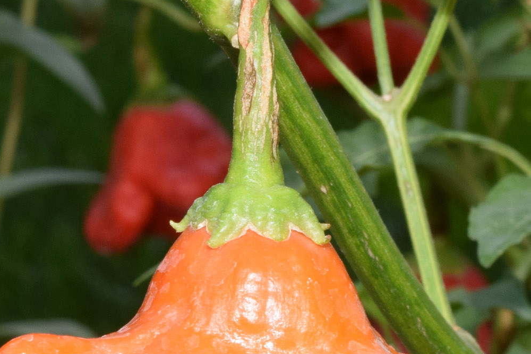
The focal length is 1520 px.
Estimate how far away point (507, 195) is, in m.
0.22
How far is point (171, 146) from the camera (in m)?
0.36
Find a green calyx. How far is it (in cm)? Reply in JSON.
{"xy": [255, 132], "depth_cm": 17.5}
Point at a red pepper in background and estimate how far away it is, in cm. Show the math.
Position in the image: (155, 173)
Endpoints: (93, 247), (206, 110)
Size in pixels = √((206 - 93)² + (247 - 110)²) = 178 px
Actual size ≈ 4.2 cm
Depth = focal length × actual size / size in pixels = 1520 × 4.2 / 178 = 35.9 cm
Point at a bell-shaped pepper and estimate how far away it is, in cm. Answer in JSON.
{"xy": [228, 352], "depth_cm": 17.1}
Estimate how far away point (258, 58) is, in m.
0.17
